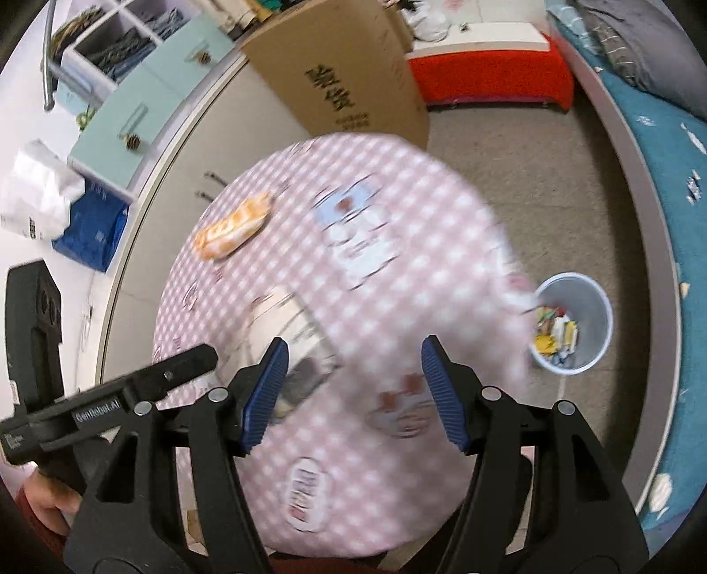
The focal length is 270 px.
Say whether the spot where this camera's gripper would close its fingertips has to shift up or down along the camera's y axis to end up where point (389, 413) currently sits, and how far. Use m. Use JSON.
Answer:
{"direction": "down", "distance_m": 0.078}

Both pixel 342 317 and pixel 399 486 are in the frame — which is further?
pixel 342 317

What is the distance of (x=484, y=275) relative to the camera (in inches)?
8.05

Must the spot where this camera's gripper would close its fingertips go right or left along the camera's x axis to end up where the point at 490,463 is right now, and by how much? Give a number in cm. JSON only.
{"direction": "right", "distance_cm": 3.2}

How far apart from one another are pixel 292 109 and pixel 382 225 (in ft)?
3.232

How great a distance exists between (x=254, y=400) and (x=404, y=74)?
1.154m

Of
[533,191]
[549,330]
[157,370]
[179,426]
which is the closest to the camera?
[179,426]

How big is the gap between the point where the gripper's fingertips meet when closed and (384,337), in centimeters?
10.1

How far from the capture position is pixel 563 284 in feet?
1.799

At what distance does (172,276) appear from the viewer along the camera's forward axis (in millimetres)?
437

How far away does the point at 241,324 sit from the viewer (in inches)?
12.08

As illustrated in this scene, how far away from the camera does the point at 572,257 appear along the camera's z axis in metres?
0.732

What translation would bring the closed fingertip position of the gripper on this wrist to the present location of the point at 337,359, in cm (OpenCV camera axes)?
(-1.8, 4.2, 10.8)

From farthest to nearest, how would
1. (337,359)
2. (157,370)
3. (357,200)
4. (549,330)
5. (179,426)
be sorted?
(549,330)
(357,200)
(337,359)
(157,370)
(179,426)

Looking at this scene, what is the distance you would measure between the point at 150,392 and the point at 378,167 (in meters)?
0.295

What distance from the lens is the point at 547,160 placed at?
0.876 meters

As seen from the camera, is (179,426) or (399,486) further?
(399,486)

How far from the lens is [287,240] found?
0.318m

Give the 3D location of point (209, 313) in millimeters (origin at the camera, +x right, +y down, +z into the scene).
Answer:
(-209, 57, 345)

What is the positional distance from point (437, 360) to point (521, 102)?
1537mm

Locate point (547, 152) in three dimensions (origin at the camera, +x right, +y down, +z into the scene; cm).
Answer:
(83.1, -52.1, 88.5)

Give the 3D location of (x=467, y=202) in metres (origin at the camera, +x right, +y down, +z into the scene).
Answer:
(0.103, -0.065, 0.232)

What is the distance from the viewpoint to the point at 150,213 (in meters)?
0.564

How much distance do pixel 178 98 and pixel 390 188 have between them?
87.5 cm

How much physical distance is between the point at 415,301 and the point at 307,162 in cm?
25.1

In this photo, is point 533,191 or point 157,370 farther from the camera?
point 533,191

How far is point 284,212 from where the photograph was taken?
34.0 centimetres
